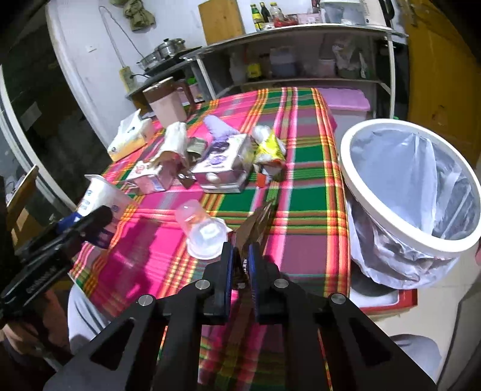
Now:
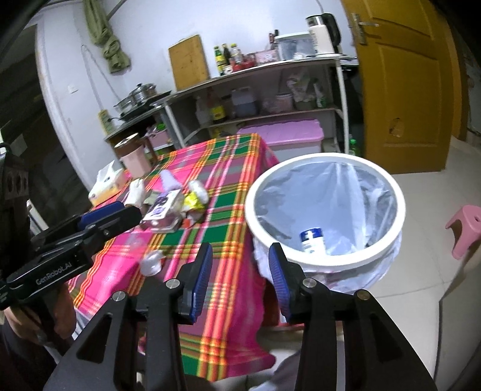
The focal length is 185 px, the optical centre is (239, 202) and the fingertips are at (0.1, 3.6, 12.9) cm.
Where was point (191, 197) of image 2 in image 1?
[269, 144]
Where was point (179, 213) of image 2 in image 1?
[252, 165]
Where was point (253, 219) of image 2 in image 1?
[359, 182]
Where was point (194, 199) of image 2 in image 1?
[274, 147]
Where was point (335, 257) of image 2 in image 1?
[451, 240]
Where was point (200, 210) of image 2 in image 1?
[282, 163]
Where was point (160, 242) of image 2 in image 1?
[216, 206]
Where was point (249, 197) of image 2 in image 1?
[341, 153]
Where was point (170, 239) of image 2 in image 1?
[234, 202]
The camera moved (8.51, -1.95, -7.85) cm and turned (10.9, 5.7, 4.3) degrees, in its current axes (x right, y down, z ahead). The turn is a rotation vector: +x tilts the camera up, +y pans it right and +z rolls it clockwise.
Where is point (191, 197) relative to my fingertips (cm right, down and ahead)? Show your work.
Match in image 1: (269, 144)
Lens distortion: small
With the camera's turn undone = (269, 144) rotated by (-10.9, -5.7, -4.3) degrees = (247, 180)
Shift in x = 247 - 191 = 56 px
Pixels from centre = 247 - 239 = 8 px
Depth = (focal length · move right - pixels from centre · move ahead) / shift = (185 · 8.51 - 8 · (-7.85)) / 56 = (1574.35 - (-62.8)) / 56 = 1637.15 / 56 = 29.2 cm
Right of the camera = (x - centre x) · depth / focal length = (191 - 239) · 29.2 / 185 = -7.6 cm
Down from the camera = (y - centre y) · depth / focal length = (197 - 202) · 29.2 / 185 = -0.8 cm
Offset = (right, down, depth) - fingertips = (-7.6, -0.8, 29.2) - (0.1, 3.6, 12.9) = (-7.7, -4.4, 16.3) cm
Would closing now pinch that exact spot? no
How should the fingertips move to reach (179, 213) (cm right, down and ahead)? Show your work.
Match in image 1: (252, 165)
Lens distortion: small
With the camera's turn undone = (252, 165) rotated by (-10.9, -5.7, -4.3) degrees = (232, 201)
Shift in x = 232 - 179 = 53 px
Pixels from centre = 232 - 239 = -7 px
Depth = (focal length · move right - pixels from centre · move ahead) / shift = (185 · 8.51 - (-7) · (-7.85)) / 53 = (1574.35 - 54.95) / 53 = 1519.4 / 53 = 28.7 cm
Right of the camera ≈ -9.5 cm
Down from the camera ≈ 1.8 cm
Offset = (right, down, depth) - fingertips = (-9.5, 1.8, 28.7) - (0.1, 3.6, 12.9) = (-9.6, -1.8, 15.8) cm
Would closing now pinch that exact spot? no
